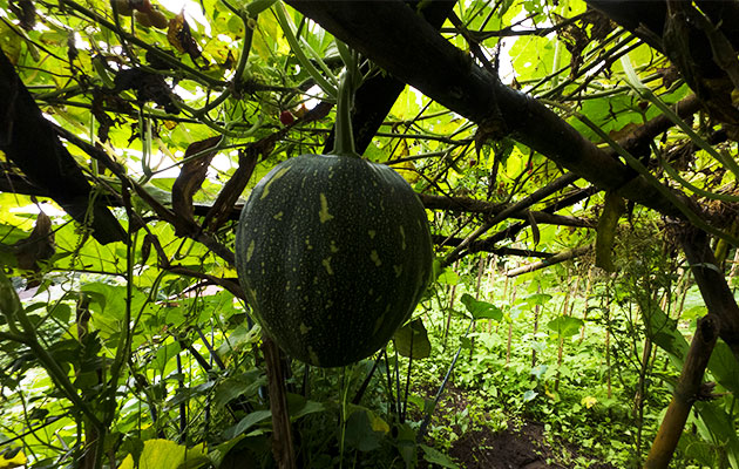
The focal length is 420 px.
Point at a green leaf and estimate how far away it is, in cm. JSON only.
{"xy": [608, 231], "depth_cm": 72.6}
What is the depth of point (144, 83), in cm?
64.6
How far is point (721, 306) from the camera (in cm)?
77.2
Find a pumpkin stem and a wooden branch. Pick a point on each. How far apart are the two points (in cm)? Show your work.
Pumpkin stem: at (345, 116), depth ≈ 50.6 cm
Wooden branch: at (499, 208), depth ≈ 98.7 cm
Difference in the image plane ≈ 34.1 cm
Depth difference = 98.7 - 50.6 = 48.1 cm
Distance = √(difference in the image plane² + depth difference²) = √(34.1² + 48.1²) = 59.0 cm
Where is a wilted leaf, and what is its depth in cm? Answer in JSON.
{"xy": [192, 176], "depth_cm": 58.9}
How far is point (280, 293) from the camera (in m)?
0.475
